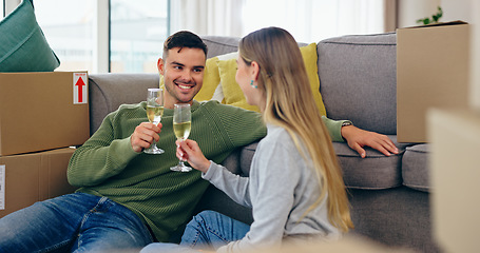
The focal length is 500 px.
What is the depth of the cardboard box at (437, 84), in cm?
163.0
